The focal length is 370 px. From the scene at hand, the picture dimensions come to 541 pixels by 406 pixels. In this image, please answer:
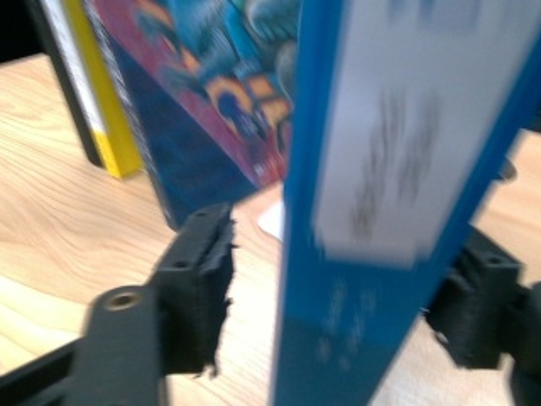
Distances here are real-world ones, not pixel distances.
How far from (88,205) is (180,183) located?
0.079m

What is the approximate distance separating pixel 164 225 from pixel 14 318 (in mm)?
91

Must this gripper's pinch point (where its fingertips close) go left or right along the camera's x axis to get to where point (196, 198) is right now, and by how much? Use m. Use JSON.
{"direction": "left", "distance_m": 0.061}

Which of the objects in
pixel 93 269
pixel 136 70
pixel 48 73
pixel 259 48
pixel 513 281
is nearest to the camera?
pixel 513 281

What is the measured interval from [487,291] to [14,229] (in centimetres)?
27.1

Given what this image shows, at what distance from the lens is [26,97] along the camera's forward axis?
399 mm

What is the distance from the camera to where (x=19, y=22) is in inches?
45.73

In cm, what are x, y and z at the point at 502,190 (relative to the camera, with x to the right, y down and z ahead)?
(17.6, -1.0, 26.7)

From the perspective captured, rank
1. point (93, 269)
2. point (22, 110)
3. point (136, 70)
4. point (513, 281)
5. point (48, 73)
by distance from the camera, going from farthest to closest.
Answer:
point (48, 73) > point (22, 110) > point (93, 269) > point (136, 70) > point (513, 281)

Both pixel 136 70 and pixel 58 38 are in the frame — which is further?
pixel 58 38

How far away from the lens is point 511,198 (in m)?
0.260

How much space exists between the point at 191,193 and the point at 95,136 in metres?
0.087

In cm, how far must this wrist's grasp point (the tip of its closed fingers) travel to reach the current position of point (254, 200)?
15.3

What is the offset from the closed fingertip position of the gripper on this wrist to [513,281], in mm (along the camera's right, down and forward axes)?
(30, 8, -46)

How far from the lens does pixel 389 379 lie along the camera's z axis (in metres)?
0.163

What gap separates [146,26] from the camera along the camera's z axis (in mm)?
193

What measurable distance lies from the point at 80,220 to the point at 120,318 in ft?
0.701

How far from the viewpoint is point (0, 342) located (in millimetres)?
183

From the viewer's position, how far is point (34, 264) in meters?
0.220

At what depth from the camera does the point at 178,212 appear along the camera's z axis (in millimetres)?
231

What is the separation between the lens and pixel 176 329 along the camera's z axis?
0.236 ft

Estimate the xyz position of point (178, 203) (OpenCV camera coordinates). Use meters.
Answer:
(-0.056, 0.001, 0.230)

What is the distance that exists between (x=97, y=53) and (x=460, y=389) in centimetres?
26.6

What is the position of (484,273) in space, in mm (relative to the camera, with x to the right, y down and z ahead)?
(40, 13, 66)

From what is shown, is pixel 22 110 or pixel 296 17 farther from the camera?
pixel 22 110

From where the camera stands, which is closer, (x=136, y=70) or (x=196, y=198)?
(x=136, y=70)

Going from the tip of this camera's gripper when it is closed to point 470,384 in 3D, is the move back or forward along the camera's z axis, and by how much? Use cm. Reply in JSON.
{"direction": "forward", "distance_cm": 4.9}
